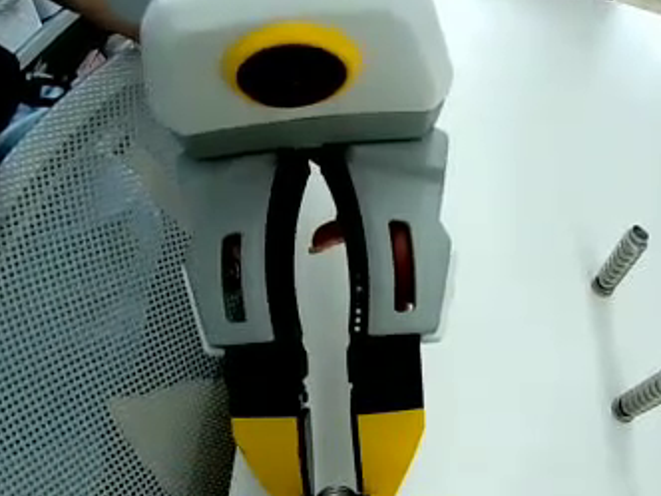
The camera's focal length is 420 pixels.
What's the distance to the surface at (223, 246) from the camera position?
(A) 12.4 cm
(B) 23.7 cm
A
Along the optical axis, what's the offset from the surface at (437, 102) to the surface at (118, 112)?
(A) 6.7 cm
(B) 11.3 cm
B
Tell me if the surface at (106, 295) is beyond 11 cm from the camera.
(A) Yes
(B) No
A
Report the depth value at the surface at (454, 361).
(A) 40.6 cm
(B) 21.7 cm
B
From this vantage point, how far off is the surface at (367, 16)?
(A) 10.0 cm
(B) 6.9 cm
B
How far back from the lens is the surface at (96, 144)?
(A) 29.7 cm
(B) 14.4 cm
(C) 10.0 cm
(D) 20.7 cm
D
